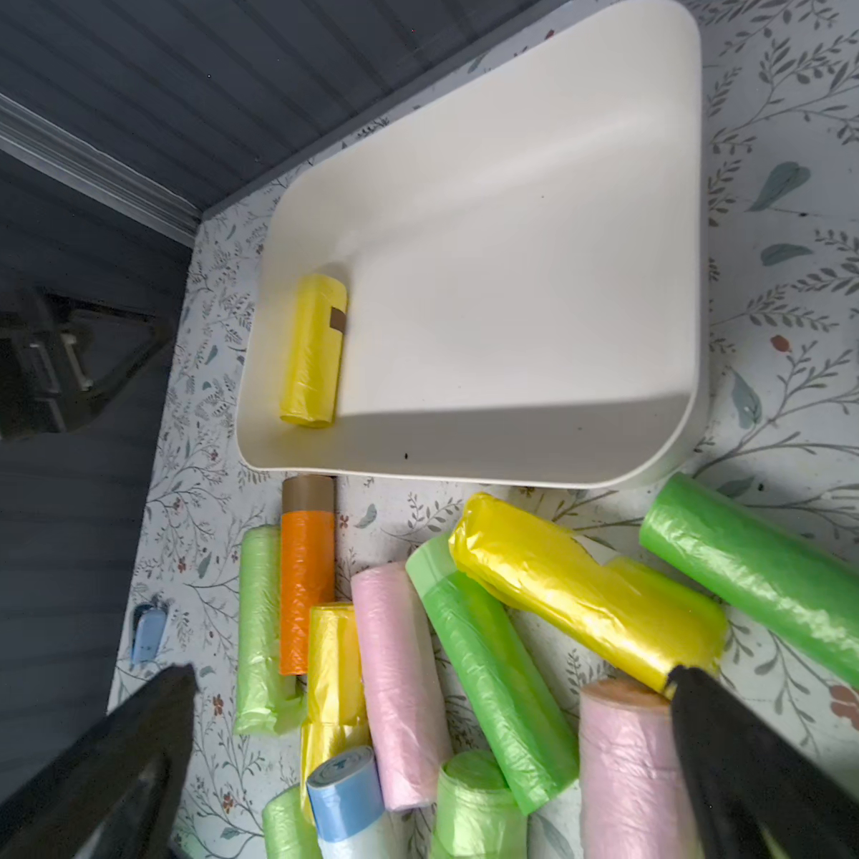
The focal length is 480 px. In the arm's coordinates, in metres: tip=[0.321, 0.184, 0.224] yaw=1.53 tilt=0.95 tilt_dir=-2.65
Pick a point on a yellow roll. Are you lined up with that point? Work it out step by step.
Yellow roll: at (637, 615)
Going straight down, the gripper lands at: (651, 635)
Offset right in the picture ≈ -0.005 m
Offset up in the picture ≈ 0.008 m
Picture right, in the arm's axes = (cos(yaw), sin(yaw)) = (cos(1.53), sin(1.53)) = (0.041, 0.999)
Picture up, in the arm's axes = (-sin(yaw), cos(yaw)) = (-0.999, 0.041)
Move = offset right × picture right + offset up × picture up = -0.005 × (0.041, 0.999) + 0.008 × (-0.999, 0.041) = (-0.008, -0.005) m
Target = tip + move = (0.321, 0.184) + (-0.008, -0.005) = (0.313, 0.179) m
Length of the move = √((-0.008)² + (-0.005)²) = 0.009 m
Lined up (within 0.02 m)? 0.009 < 0.02, so yes
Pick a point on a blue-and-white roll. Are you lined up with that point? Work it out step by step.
Blue-and-white roll: at (355, 827)
Going straight down, the gripper lands at: (651, 635)
Offset right in the picture ≈ -0.176 m
Offset up in the picture ≈ -0.106 m
Picture right, in the arm's axes = (cos(yaw), sin(yaw)) = (cos(1.53), sin(1.53)) = (0.041, 0.999)
Picture up, in the arm's axes = (-sin(yaw), cos(yaw)) = (-0.999, 0.041)
Move = offset right × picture right + offset up × picture up = -0.176 × (0.041, 0.999) + (-0.106) × (-0.999, 0.041) = (0.099, -0.180) m
Target = tip + move = (0.321, 0.184) + (0.099, -0.180) = (0.420, 0.004) m
Length of the move = √(0.099² + (-0.180)²) = 0.205 m
Lined up (within 0.02 m)? 0.205 ≥ 0.02, so no
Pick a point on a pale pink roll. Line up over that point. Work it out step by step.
Pale pink roll: at (412, 746)
Going straight down, the gripper lands at: (651, 635)
Offset right in the picture ≈ -0.147 m
Offset up in the picture ≈ -0.067 m
Picture right, in the arm's axes = (cos(yaw), sin(yaw)) = (cos(1.53), sin(1.53)) = (0.041, 0.999)
Picture up, in the arm's axes = (-sin(yaw), cos(yaw)) = (-0.999, 0.041)
Move = offset right × picture right + offset up × picture up = -0.147 × (0.041, 0.999) + (-0.067) × (-0.999, 0.041) = (0.061, -0.150) m
Target = tip + move = (0.321, 0.184) + (0.061, -0.150) = (0.382, 0.034) m
Length of the move = √(0.061² + (-0.150)²) = 0.162 m
Lined up before moving (within 0.02 m)? 0.162 ≥ 0.02, so no
